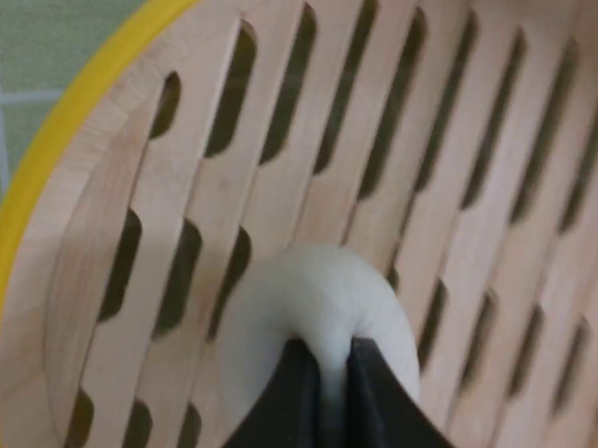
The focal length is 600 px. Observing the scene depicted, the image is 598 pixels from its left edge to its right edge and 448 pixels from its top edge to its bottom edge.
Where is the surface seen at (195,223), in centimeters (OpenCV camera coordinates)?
(-2.6, 0.0, 15.4)

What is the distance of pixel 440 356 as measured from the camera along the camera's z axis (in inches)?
6.35

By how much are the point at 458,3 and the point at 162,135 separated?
82mm

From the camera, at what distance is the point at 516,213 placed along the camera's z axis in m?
0.166

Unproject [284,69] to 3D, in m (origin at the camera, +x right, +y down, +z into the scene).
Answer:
(-0.004, -0.040, 0.154)

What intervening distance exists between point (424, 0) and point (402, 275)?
0.233 ft

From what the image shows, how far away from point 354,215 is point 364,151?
0.67 inches

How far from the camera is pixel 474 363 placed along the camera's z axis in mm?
165

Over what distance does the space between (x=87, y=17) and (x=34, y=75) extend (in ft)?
0.075

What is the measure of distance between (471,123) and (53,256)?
4.38 inches

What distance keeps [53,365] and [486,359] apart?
0.370ft

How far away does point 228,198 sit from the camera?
0.508ft

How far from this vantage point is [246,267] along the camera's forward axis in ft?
0.511

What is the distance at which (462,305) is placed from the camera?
162mm

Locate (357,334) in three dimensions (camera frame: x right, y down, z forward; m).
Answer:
(0.012, 0.022, 0.119)

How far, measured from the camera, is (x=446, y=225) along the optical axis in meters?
0.160

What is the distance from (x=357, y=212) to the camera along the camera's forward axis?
159 millimetres

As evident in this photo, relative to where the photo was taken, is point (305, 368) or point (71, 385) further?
point (71, 385)

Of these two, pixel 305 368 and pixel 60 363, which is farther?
pixel 60 363

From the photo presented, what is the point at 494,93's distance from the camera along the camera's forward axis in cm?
16.0
